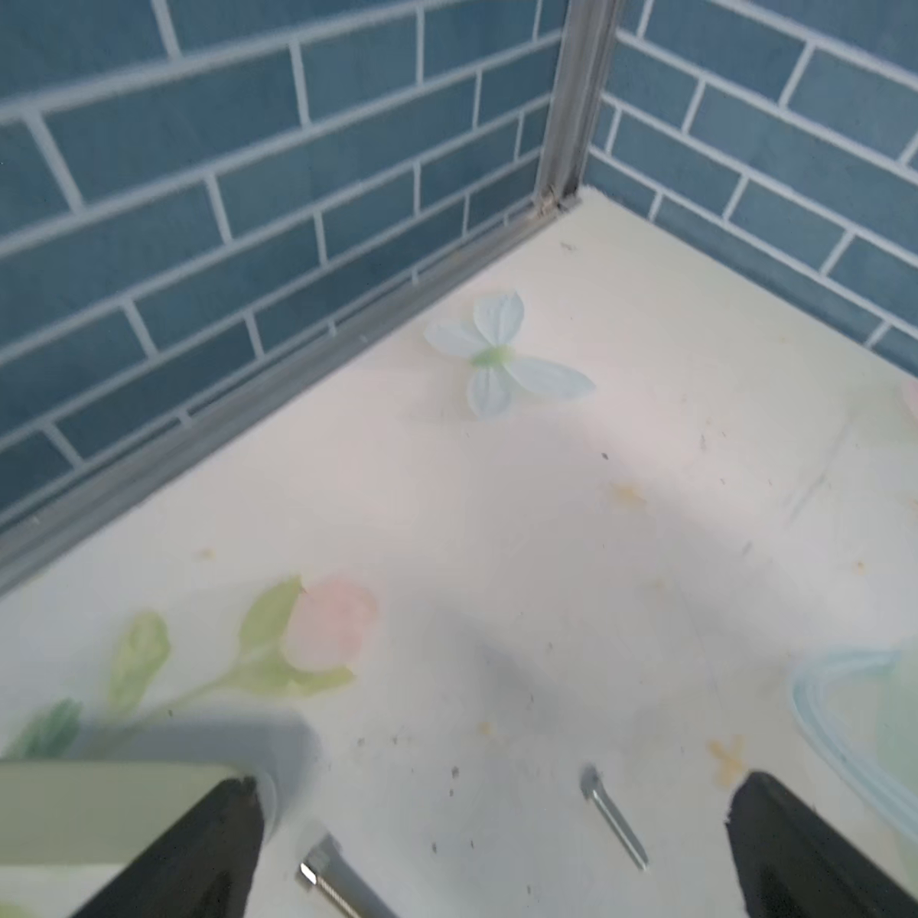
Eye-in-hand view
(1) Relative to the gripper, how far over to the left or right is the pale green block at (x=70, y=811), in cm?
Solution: left 15.1 centimeters
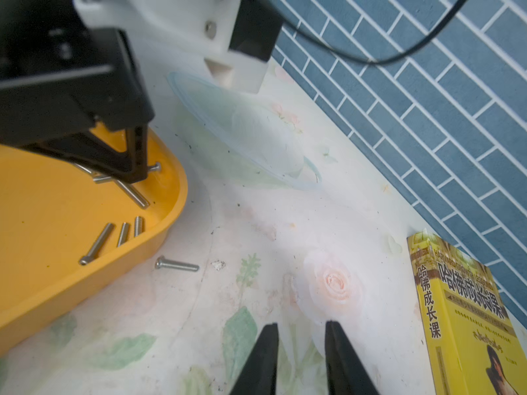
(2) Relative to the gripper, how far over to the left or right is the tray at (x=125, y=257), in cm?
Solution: left 11.0 centimeters
